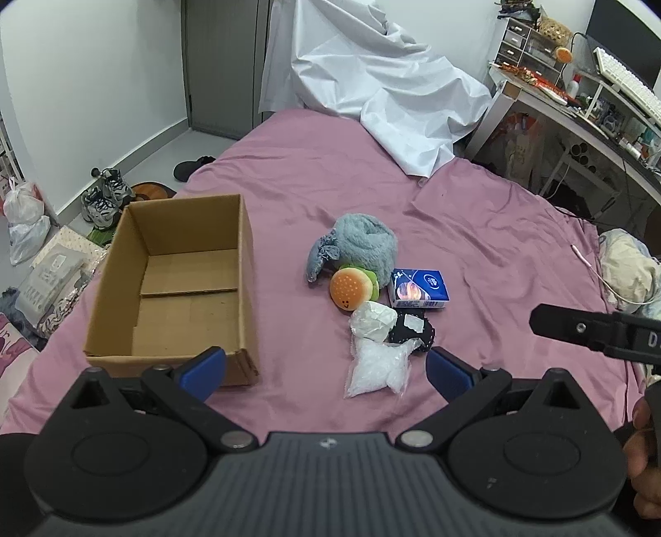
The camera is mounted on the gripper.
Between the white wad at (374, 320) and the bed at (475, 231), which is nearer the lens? the white wad
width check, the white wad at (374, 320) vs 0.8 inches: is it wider yes
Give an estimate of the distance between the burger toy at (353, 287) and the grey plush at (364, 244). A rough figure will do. about 2 inches
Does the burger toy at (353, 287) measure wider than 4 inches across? no
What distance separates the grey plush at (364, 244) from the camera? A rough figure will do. about 13 inches
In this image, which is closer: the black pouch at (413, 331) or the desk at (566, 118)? the black pouch
